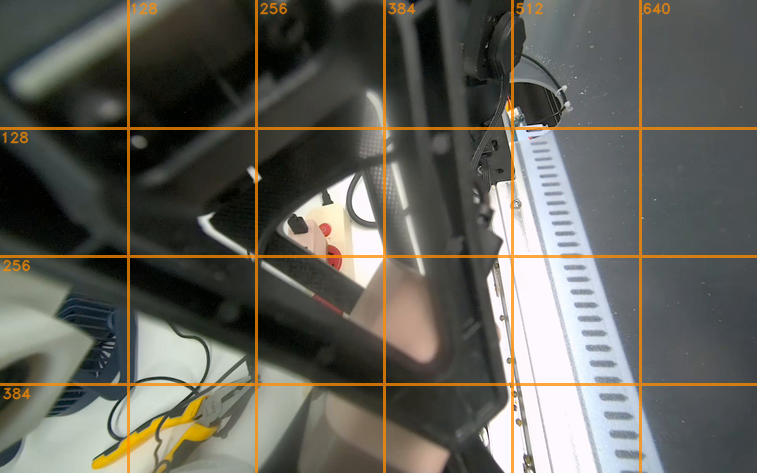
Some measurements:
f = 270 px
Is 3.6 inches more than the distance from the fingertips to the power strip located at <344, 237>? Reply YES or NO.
NO
